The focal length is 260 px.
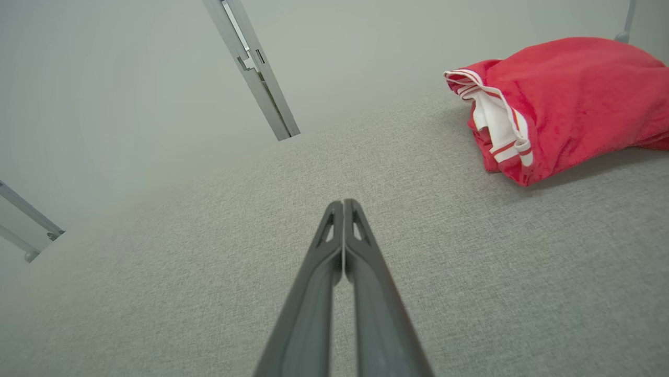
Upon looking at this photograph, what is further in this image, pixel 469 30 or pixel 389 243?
pixel 469 30

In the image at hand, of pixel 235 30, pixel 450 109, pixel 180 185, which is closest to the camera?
pixel 450 109

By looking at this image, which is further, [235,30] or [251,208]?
[235,30]

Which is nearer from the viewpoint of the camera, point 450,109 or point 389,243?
point 389,243

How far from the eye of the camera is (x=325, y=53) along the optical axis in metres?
0.674

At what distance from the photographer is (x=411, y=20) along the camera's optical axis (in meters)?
0.638

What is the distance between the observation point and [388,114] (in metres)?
0.408

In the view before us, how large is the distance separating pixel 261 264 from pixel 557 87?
0.312 meters

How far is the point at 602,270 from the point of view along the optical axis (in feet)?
0.503

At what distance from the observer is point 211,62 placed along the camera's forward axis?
675mm

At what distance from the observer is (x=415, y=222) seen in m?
0.223

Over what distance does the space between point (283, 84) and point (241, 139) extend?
22.0 cm

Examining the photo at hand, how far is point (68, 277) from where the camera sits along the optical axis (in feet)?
1.153

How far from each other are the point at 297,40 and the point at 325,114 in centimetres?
20.8

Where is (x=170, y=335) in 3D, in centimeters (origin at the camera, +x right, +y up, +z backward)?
(-14.3, -13.1, -22.0)

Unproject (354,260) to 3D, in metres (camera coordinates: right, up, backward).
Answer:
(0.006, -0.022, -0.075)

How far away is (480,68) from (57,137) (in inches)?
44.76

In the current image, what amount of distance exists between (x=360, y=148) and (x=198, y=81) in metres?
0.587

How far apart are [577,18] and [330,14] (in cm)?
64.8

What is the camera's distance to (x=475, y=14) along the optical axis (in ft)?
2.079

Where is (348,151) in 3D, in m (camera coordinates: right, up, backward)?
(0.020, 0.047, -0.349)

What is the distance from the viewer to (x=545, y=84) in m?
0.224

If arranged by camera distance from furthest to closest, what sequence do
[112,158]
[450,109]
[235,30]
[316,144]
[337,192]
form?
1. [112,158]
2. [235,30]
3. [316,144]
4. [450,109]
5. [337,192]
